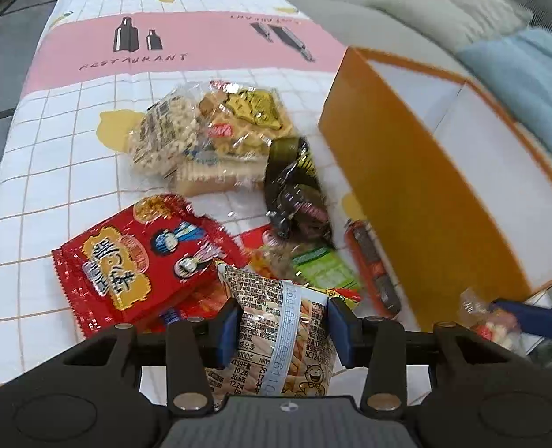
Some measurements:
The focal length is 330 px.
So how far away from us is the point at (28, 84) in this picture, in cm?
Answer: Around 34.3 cm.
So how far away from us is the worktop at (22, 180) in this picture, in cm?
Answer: Around 25.0 cm.
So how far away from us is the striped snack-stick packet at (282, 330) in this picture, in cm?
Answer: Around 12.1 cm.
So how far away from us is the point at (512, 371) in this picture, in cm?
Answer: Around 5.8 cm.
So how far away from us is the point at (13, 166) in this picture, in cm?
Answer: Around 25.7 cm.
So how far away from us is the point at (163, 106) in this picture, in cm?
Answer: Around 28.0 cm.
